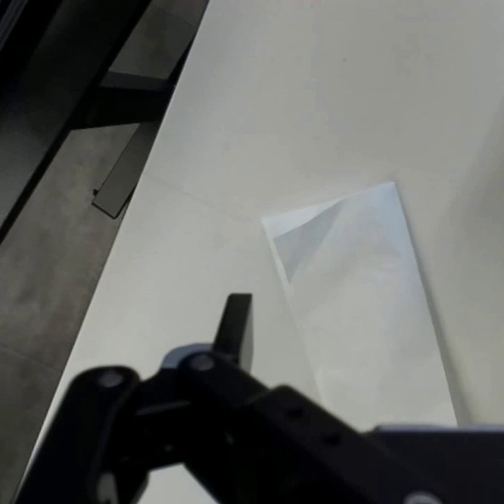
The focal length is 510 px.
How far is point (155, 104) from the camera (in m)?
0.897
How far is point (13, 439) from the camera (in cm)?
148.0
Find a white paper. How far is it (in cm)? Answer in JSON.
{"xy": [339, 240], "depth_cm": 30.9}
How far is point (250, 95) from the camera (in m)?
0.290
